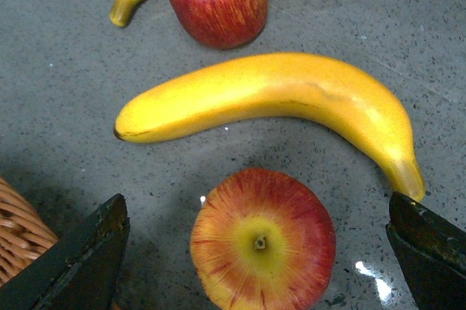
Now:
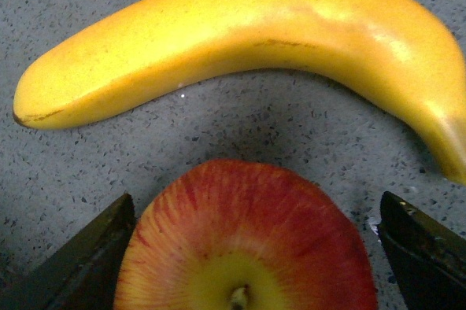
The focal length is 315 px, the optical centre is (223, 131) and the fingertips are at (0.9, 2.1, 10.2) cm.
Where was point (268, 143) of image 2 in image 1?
[283, 167]
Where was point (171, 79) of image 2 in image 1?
[222, 118]
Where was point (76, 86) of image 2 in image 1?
[164, 116]
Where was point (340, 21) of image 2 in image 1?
[335, 94]
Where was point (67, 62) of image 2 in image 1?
[159, 100]
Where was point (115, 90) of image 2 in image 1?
[187, 121]
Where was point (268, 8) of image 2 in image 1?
[291, 81]
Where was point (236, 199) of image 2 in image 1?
[263, 188]
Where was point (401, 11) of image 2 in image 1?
[372, 91]
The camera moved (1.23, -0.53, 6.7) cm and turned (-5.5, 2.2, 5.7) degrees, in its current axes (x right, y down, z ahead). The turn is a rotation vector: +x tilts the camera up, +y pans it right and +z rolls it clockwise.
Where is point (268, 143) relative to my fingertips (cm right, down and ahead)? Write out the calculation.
In image 1: (283, 167)
Lens distortion: small
Corrected for the turn = (283, 167) rotated by (5.5, -2.2, -5.7) degrees = (272, 131)
Shift in y = 131 − 143 = -12 px
Pixels from centre = 131 − 131 = 0 px
Depth = (focal length × move down − pixels from centre × move ahead) / shift = (315 × (-0.53) − 0 × 6.7) / (-12) = (-166.95 − 0) / (-12) = -166.95 / (-12) = 13.9 cm
Right of the camera = (x − centre x) × depth / focal length = (268 − 223) × 13.9 / 315 = 2.0 cm
Down from the camera = (y − centre y) × depth / focal length = (143 − 131) × 13.9 / 315 = 0.5 cm
Offset = (right, down, depth) − fingertips = (2.0, 0.5, 13.9) − (0.9, 2.1, 10.2) = (1.1, -1.6, 3.7) cm
Between the fingers? no
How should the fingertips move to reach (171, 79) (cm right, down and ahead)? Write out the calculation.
In image 1: (222, 118)
Lens distortion: small
Corrected for the turn = (222, 118) rotated by (5.5, -2.2, -5.7) degrees = (207, 88)
Shift in x = 207 − 171 = 36 px
Pixels from centre = 207 − 223 = -16 px
Depth = (focal length × move right − pixels from centre × move ahead) / shift = (315 × 1.23 − (-16) × 6.7) / 36 = (387.45 − (-107.2)) / 36 = 494.65 / 36 = 13.7 cm
Right of the camera = (x − centre x) × depth / focal length = (171 − 223) × 13.7 / 315 = -2.3 cm
Down from the camera = (y − centre y) × depth / focal length = (79 − 131) × 13.7 / 315 = -2.3 cm
Offset = (right, down, depth) − fingertips = (-2.3, -2.3, 13.7) − (0.9, 2.1, 10.2) = (-3.2, -4.4, 3.5) cm
Between the fingers? no
